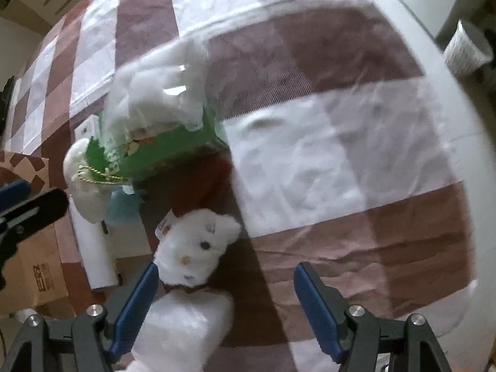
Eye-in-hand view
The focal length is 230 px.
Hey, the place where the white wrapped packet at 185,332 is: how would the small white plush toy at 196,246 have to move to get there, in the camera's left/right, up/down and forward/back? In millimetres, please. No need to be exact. left 6, down 54, back 29
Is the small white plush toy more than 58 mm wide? no
